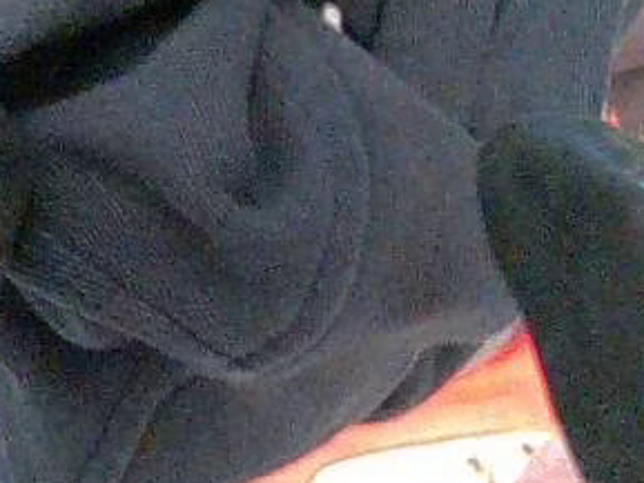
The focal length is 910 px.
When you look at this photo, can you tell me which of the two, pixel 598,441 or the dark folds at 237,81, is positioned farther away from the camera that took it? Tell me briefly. It's the dark folds at 237,81.
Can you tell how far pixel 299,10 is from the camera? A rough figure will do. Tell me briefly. Pixel 299,10 sits about 12 centimeters away.
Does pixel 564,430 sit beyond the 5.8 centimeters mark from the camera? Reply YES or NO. YES
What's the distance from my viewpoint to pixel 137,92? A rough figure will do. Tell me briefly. Depth: 10 centimeters.
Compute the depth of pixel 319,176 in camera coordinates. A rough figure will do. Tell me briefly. I'd estimate 11 centimeters.
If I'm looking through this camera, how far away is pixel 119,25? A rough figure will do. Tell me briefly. The depth is 11 centimeters.
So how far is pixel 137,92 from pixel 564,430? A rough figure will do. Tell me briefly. They're about 6 centimeters apart.
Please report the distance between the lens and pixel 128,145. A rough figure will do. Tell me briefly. That's 10 centimeters.
